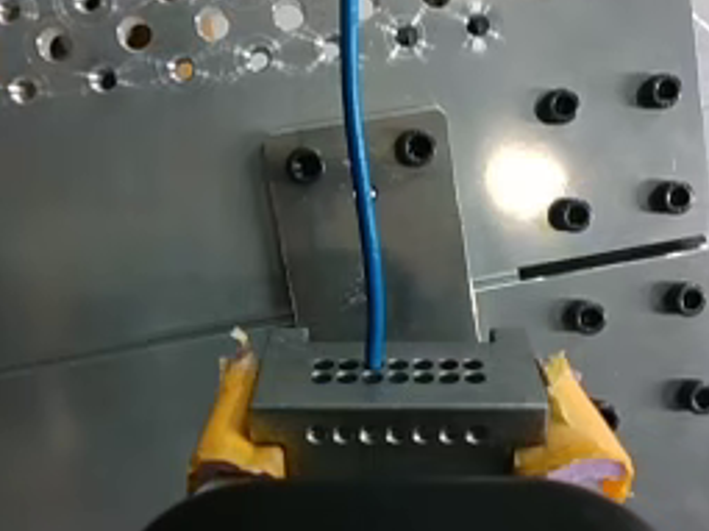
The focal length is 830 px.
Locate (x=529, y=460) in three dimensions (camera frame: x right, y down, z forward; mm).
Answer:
(25, 28, 119)

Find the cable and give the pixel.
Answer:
(362, 165)

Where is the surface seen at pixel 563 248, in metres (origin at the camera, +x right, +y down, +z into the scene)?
(0.060, -0.005, 0.238)

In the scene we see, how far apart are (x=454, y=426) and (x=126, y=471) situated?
0.460ft

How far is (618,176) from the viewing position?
23.7cm

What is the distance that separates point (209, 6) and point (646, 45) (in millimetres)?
121

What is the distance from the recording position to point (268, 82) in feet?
0.736

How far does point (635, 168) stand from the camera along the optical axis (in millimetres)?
237

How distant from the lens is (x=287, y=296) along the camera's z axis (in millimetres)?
231

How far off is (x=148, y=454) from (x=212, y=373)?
28 millimetres

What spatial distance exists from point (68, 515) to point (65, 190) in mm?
88

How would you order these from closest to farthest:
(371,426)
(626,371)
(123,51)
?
(371,426), (123,51), (626,371)

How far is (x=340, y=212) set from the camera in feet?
0.739

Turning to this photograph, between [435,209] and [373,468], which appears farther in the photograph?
[435,209]

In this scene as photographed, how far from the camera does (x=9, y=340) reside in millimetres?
225

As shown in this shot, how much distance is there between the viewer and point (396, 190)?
8.92 inches

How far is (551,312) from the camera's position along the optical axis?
0.239m

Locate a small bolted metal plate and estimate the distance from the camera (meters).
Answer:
[321, 262], 0.227 meters

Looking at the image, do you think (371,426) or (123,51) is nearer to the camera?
(371,426)
